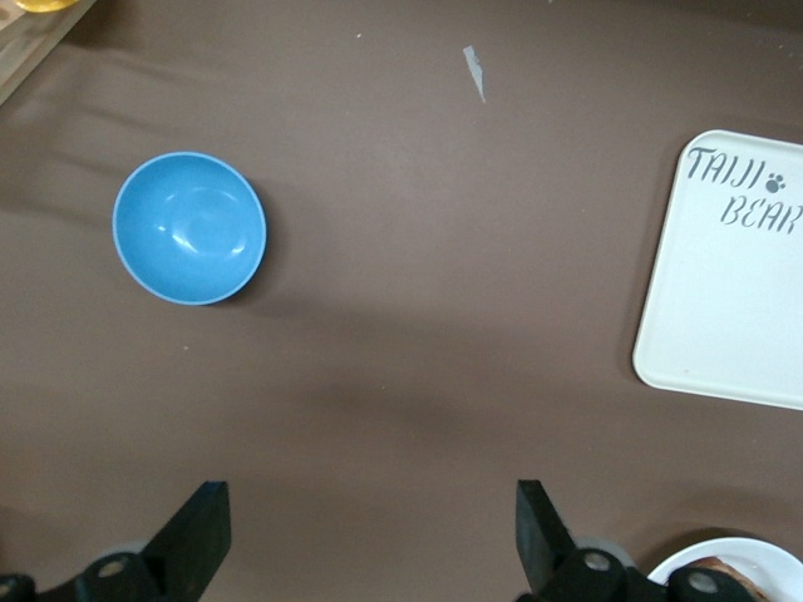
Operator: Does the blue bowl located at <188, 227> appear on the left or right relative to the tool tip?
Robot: Left
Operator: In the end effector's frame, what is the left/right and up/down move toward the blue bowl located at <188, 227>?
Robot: Left: 199 millimeters / up: 111 millimeters
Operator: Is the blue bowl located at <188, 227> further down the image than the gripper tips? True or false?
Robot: False
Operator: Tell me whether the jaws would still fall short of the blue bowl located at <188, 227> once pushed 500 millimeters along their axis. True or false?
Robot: False
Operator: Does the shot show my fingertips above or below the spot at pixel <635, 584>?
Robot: Above
